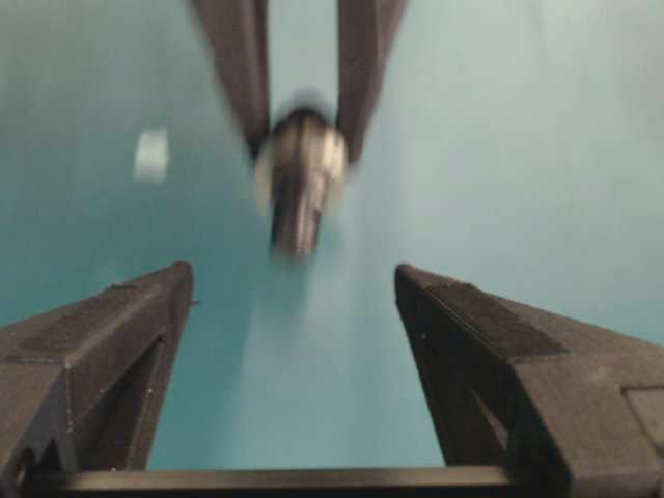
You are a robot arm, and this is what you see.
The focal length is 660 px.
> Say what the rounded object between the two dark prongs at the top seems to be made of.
It seems to be made of shiny metal.
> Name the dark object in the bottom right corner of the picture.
A gripper finger
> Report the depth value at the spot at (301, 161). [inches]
5.9 inches
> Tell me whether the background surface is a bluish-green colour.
Yes, it is bluish-green.
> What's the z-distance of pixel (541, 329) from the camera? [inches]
3.7 inches
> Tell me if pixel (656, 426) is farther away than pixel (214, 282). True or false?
false
